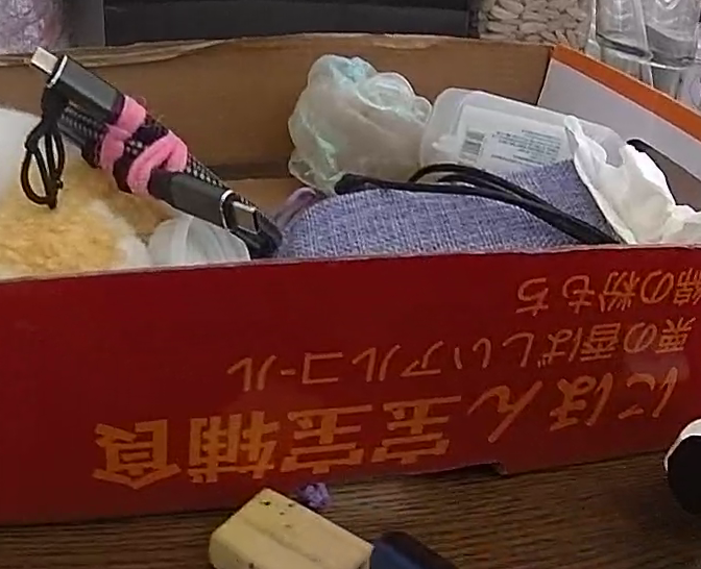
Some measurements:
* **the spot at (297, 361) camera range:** 16.4 centimeters
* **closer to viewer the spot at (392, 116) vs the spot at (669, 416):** the spot at (669, 416)
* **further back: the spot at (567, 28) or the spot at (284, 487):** the spot at (567, 28)
